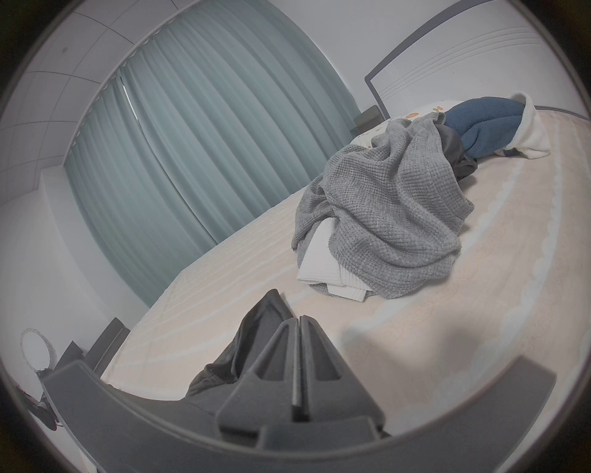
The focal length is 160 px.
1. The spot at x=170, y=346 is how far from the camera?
In this image, the depth of the spot at x=170, y=346 is roughly 0.238 meters.
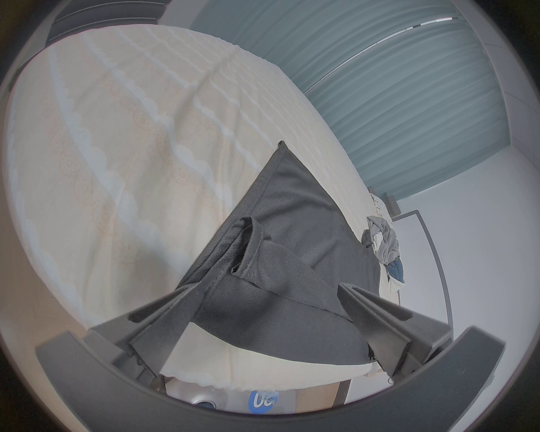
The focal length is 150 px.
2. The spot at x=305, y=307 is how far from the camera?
In this image, the depth of the spot at x=305, y=307 is roughly 0.147 meters.
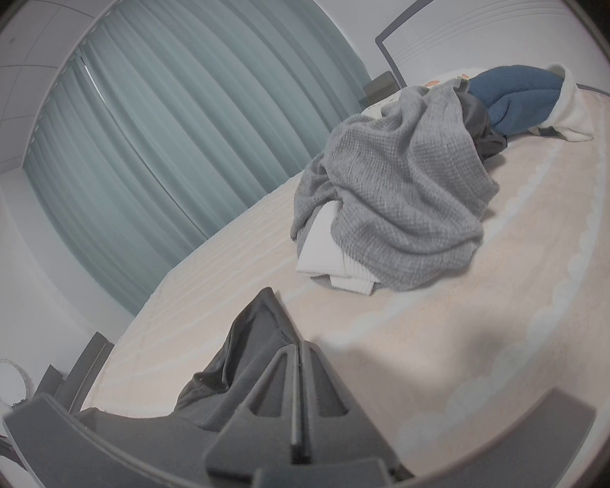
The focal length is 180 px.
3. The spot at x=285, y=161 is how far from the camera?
In this image, the depth of the spot at x=285, y=161 is roughly 1.194 meters.
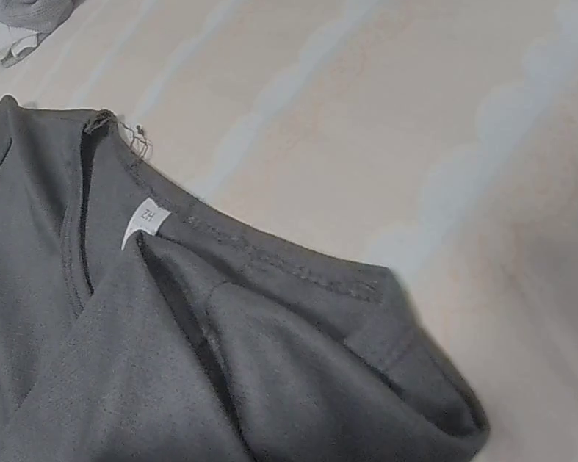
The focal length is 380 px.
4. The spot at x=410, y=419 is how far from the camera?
In this image, the depth of the spot at x=410, y=419 is roughly 0.088 meters.
